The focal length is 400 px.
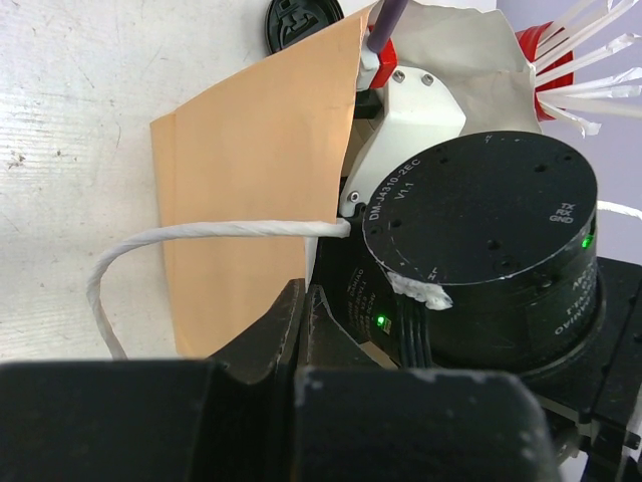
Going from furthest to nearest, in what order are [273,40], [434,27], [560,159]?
[273,40]
[434,27]
[560,159]

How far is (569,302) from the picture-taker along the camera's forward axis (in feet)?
0.361

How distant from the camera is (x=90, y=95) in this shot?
0.992 ft

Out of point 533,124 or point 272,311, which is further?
point 533,124

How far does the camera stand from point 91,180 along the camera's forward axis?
0.309 meters

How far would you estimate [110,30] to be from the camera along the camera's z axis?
30.5 centimetres

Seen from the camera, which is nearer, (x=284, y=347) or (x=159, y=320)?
(x=284, y=347)

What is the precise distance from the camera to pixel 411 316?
0.118 metres

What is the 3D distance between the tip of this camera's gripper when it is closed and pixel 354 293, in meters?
0.039

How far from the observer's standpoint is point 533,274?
9.7 centimetres

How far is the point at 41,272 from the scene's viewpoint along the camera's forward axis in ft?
0.968

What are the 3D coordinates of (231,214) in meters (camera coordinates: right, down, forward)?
(-0.049, -0.017, 0.222)

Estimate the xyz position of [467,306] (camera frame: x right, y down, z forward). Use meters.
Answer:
(0.040, 0.016, 0.106)

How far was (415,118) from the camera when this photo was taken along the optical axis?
183mm

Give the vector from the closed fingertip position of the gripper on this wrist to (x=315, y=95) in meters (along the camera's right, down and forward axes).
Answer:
(0.004, -0.081, 0.018)

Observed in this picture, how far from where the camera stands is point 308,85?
0.556 feet

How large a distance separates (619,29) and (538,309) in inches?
26.10

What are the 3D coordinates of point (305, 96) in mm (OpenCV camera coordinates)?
(-6, -65, 172)

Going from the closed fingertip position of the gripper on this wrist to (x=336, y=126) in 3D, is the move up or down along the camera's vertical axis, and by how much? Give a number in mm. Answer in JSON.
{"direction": "up", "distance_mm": 66}

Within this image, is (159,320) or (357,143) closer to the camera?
(357,143)

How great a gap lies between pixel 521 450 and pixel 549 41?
0.543 metres

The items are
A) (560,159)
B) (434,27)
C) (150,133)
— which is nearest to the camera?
(560,159)

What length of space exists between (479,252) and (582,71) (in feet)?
2.124

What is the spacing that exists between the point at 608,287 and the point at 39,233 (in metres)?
0.347

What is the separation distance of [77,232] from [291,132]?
0.220 metres

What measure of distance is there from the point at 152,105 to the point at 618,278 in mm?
338

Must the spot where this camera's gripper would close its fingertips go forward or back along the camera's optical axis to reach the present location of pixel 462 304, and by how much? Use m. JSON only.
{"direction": "back", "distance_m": 0.044}
